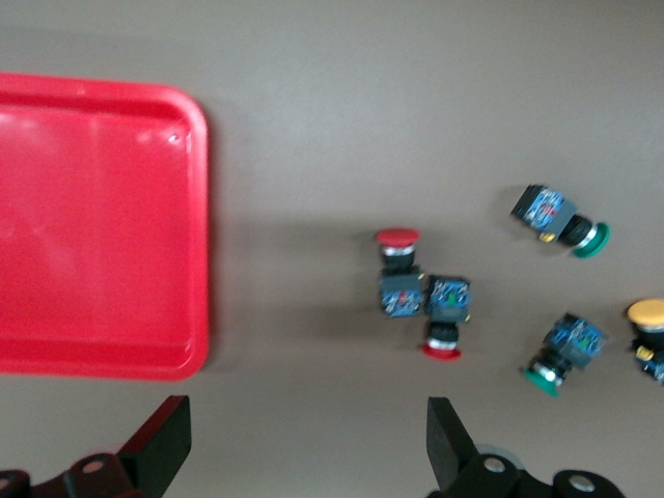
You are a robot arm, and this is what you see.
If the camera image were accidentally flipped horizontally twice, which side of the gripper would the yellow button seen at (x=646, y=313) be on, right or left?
right
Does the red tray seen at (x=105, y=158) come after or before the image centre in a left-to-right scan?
before
